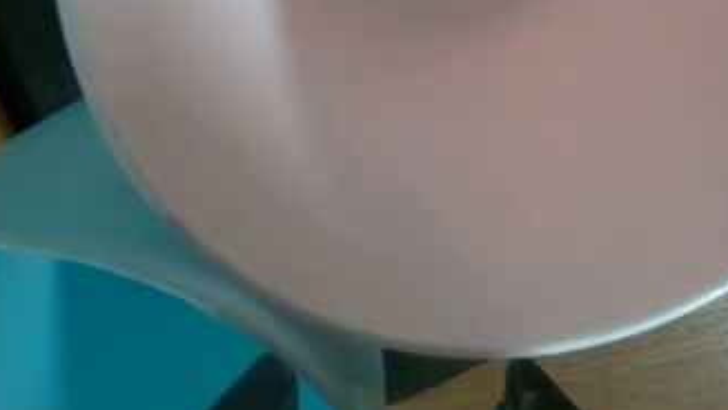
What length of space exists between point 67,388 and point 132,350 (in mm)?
12

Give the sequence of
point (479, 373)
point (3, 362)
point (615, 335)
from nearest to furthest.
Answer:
point (615, 335), point (3, 362), point (479, 373)

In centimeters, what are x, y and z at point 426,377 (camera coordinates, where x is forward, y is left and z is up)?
(19.3, -1.6, -4.4)

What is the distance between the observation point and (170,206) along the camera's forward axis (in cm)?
6.9

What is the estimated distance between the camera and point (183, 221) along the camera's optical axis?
0.070 metres

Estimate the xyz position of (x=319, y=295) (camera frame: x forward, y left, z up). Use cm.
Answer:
(7.4, 0.4, -0.9)

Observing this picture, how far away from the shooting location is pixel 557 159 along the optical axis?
8.6cm

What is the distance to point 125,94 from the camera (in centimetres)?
6.6

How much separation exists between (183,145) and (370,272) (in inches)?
0.92

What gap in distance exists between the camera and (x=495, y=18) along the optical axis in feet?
0.453

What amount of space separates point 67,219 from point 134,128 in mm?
14

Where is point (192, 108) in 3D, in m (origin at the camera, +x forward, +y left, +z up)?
(0.072, 0.017, 0.010)

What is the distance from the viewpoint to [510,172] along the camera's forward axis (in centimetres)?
8.7

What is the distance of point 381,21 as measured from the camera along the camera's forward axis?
13.7 cm

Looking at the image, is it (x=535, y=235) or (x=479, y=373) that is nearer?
(x=535, y=235)

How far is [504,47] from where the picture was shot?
0.444 feet

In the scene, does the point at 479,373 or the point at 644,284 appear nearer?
the point at 644,284

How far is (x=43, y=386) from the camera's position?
0.125 m

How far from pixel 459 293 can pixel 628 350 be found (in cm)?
13.0

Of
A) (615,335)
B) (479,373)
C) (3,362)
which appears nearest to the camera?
(615,335)

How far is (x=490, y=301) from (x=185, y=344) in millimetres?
78

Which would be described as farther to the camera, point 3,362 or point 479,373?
point 479,373

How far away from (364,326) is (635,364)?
141 mm
